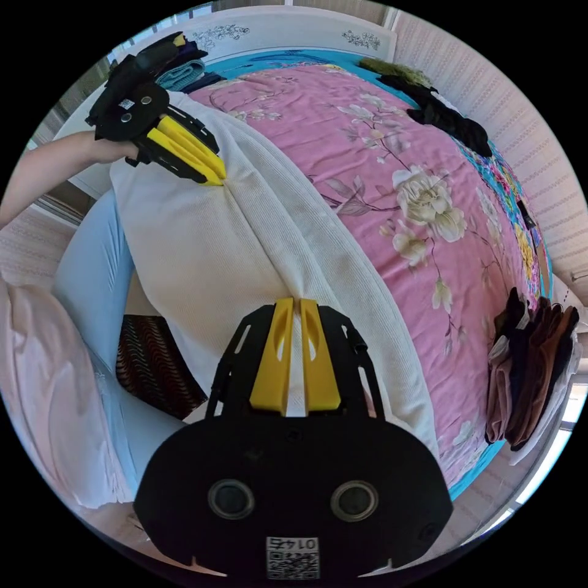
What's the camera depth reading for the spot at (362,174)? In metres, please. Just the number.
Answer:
0.254
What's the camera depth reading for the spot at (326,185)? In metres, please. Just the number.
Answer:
0.244
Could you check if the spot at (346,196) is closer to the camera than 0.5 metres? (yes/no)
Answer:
yes
